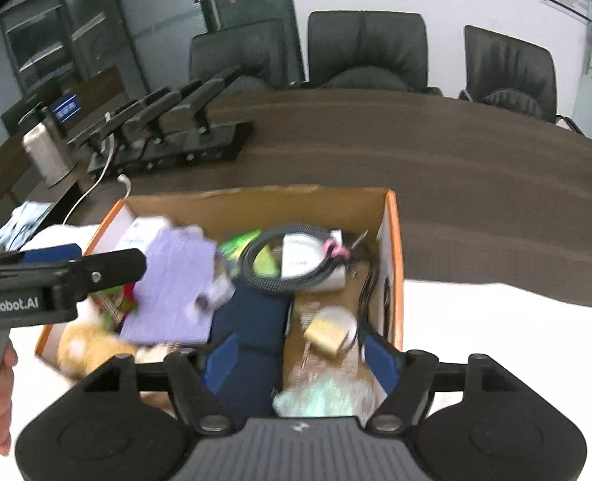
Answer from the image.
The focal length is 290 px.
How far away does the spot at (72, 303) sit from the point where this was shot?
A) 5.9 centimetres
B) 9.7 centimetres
B) 9.7 centimetres
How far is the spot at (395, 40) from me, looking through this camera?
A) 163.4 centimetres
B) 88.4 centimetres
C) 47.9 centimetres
B) 88.4 centimetres
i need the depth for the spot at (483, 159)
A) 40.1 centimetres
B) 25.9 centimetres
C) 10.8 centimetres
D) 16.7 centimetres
A) 40.1 centimetres
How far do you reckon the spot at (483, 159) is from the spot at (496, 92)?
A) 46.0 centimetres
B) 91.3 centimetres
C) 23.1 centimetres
B) 91.3 centimetres
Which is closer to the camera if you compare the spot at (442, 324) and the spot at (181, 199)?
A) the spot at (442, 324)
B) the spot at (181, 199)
A) the spot at (442, 324)
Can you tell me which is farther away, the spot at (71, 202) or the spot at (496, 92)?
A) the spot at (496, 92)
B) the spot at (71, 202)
A) the spot at (496, 92)
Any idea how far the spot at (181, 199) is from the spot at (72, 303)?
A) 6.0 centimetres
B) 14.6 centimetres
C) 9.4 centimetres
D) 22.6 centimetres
D) 22.6 centimetres
